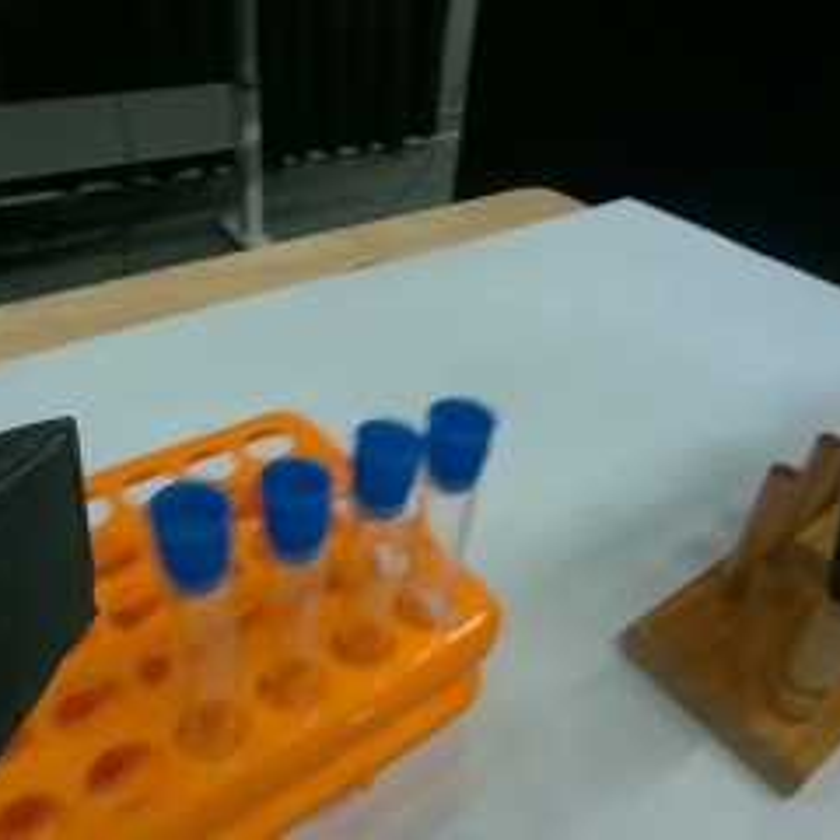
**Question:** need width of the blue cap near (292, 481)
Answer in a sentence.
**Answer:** The width across the blue cap near (292, 481) works out to 0.5 inches.

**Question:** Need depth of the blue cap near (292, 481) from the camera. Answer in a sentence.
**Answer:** As far as I can tell, the blue cap near (292, 481) is 6.2 inches from the camera.

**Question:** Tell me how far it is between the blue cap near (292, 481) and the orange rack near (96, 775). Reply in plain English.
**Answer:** Straight-line distance, the blue cap near (292, 481) to the orange rack near (96, 775): 3.5 inches.

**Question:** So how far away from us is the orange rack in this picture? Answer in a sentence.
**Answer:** The orange rack lies at roughly 7.0 inches from the camera.

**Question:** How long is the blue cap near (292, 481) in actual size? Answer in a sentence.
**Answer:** Taking its longest dimension, the blue cap near (292, 481) measures about 0.8 inches.

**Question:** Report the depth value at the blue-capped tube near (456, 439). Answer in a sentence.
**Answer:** The scene depth at the blue-capped tube near (456, 439) is 6.8 inches.

